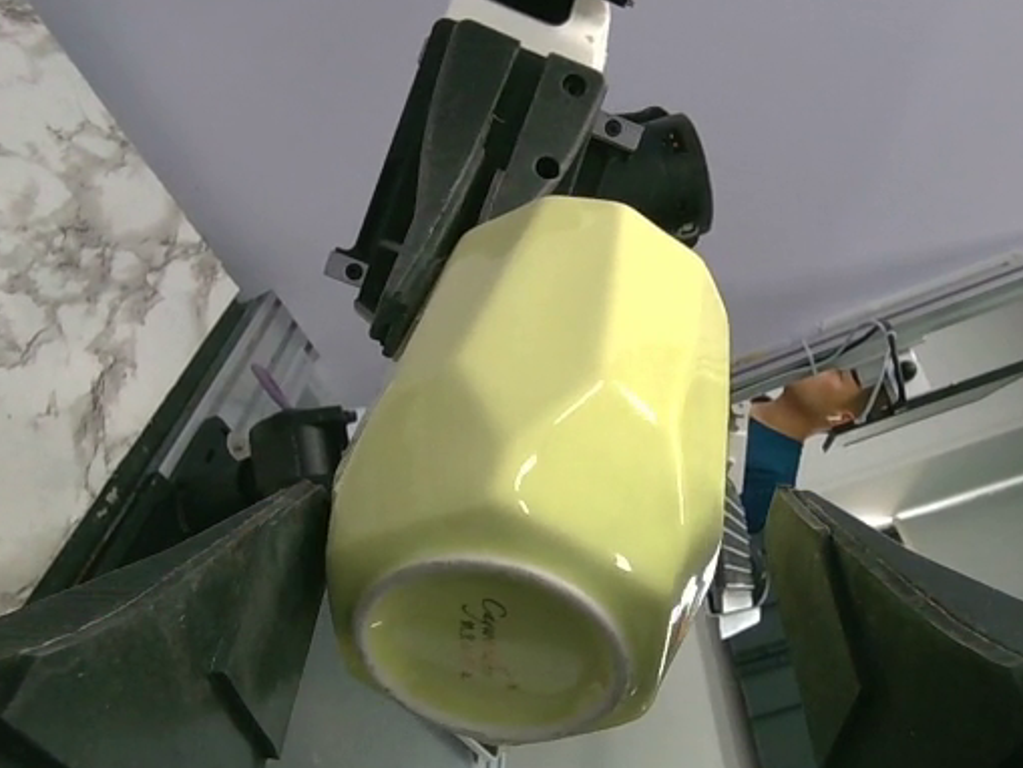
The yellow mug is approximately 7 cm in width.
